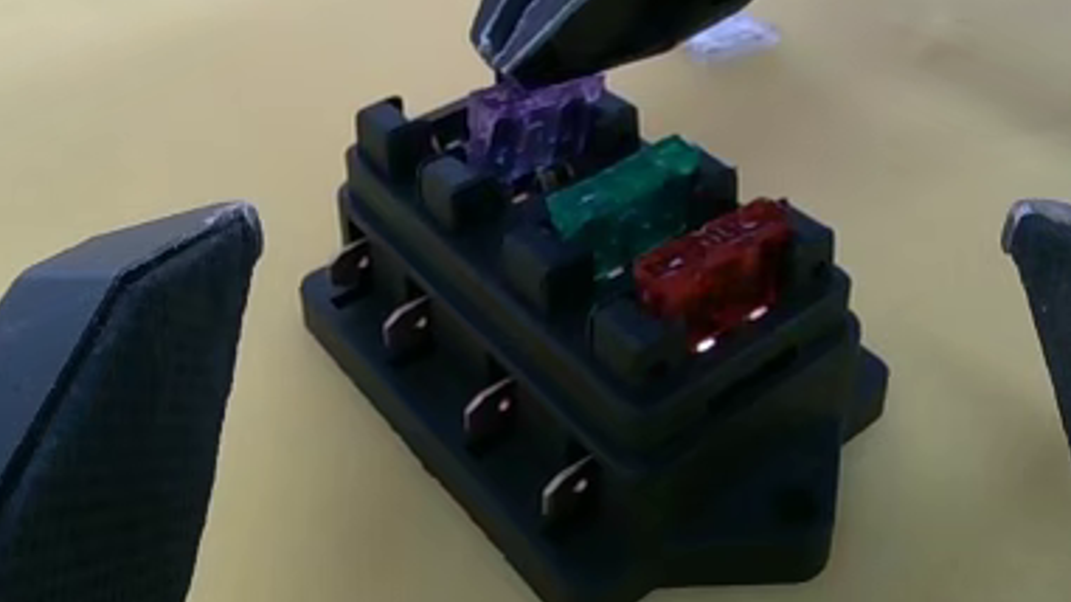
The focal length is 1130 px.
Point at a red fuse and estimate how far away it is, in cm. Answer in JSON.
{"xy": [718, 268], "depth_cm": 12.2}
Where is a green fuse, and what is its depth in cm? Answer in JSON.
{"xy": [628, 198], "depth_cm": 12.8}
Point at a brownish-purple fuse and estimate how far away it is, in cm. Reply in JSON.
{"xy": [546, 127], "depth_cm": 14.2}
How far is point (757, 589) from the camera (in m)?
0.129
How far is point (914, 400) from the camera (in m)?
0.151
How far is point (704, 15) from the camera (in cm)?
14.4
